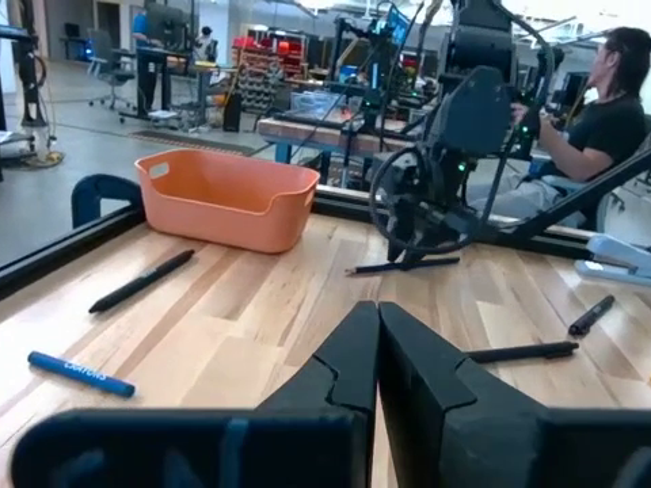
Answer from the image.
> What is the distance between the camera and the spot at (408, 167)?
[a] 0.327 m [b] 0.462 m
[b] 0.462 m
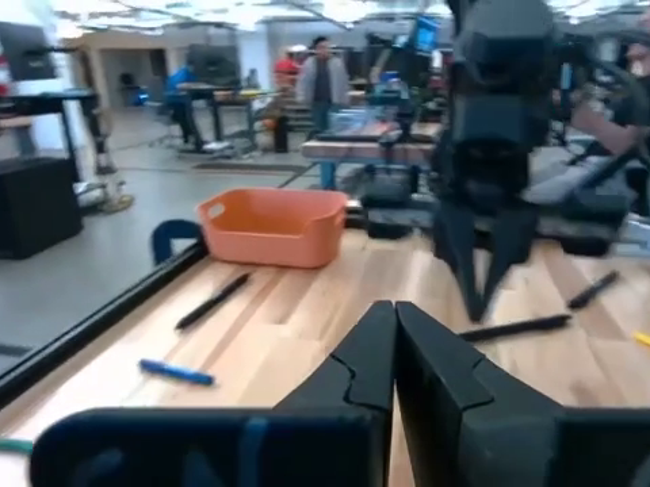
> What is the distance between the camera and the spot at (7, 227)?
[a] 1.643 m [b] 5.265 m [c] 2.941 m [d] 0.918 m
[c] 2.941 m
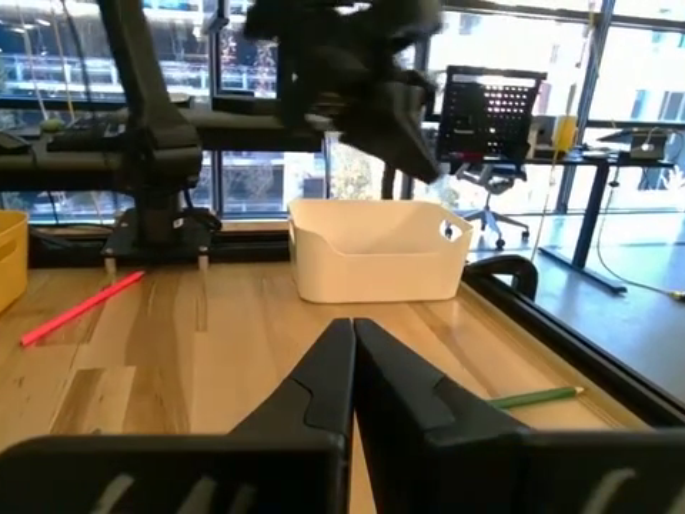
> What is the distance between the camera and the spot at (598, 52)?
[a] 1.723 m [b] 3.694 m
[b] 3.694 m
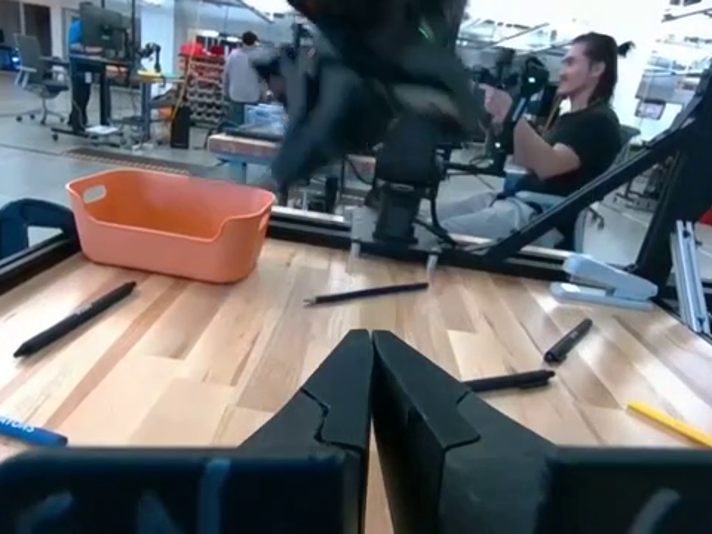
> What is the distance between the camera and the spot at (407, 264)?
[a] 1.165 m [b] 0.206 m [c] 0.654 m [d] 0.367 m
[c] 0.654 m
